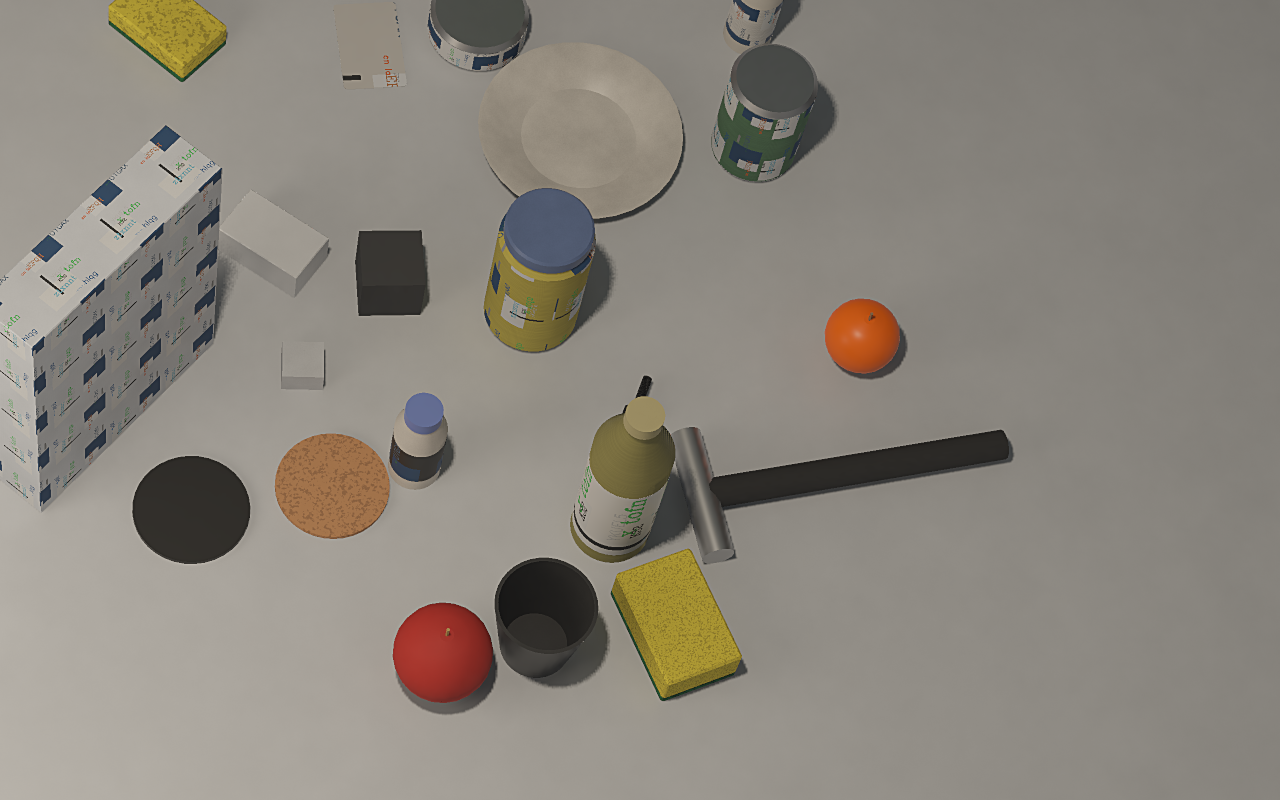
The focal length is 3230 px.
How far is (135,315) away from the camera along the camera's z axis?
2.422 metres

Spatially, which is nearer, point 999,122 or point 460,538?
point 460,538

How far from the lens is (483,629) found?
8.128ft

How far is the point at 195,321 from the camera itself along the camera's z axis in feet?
8.356

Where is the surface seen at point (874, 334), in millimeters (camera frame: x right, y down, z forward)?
(192, -54, 2648)

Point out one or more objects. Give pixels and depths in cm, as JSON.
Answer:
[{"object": "coaster", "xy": [332, 486], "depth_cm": 257.3}, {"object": "box", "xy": [106, 314], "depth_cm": 236.8}]

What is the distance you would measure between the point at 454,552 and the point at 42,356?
1.338 feet

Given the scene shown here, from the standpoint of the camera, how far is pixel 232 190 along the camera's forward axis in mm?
2687

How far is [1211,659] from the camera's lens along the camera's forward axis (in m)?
2.619

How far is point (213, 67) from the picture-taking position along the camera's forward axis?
2739 millimetres

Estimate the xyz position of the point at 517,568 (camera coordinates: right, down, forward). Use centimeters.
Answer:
(-9.4, 13.0, 248.2)

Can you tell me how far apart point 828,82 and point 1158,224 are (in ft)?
1.024

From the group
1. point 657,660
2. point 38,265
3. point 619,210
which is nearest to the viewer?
point 38,265

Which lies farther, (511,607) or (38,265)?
(511,607)

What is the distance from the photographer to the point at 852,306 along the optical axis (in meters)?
2.660

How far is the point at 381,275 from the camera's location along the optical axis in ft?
8.572

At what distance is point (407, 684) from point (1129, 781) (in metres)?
0.579

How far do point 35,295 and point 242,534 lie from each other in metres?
0.321
